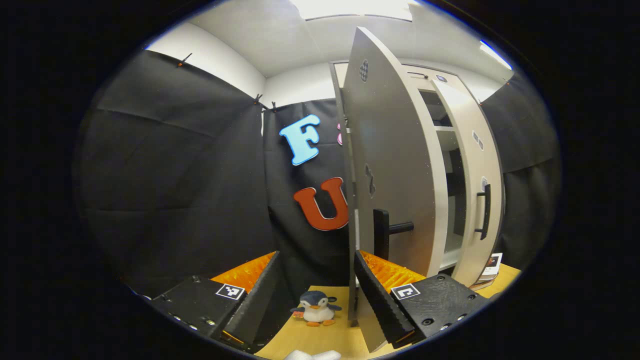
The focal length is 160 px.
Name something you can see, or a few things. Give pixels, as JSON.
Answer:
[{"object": "plush penguin", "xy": [315, 309]}]

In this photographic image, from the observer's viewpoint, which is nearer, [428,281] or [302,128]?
[428,281]

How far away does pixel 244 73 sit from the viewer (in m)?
1.124

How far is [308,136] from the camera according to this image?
3.429 ft

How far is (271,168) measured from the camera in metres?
1.068

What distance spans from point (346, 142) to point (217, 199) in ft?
2.183

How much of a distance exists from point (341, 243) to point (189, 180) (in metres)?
0.978

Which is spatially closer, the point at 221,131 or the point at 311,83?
the point at 221,131

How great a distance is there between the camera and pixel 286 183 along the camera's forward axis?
1068mm

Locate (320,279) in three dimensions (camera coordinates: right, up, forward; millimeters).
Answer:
(-19, -835, 1025)

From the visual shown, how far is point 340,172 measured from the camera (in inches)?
40.22

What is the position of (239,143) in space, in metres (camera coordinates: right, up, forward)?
(-0.486, 0.260, 0.821)

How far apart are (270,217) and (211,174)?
0.561 m

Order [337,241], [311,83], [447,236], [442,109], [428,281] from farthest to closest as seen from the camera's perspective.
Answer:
[311,83], [337,241], [447,236], [442,109], [428,281]

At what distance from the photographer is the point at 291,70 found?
1.394 meters

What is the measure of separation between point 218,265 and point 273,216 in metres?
0.560

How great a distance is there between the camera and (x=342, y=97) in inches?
16.02

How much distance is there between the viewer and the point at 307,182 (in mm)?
1052
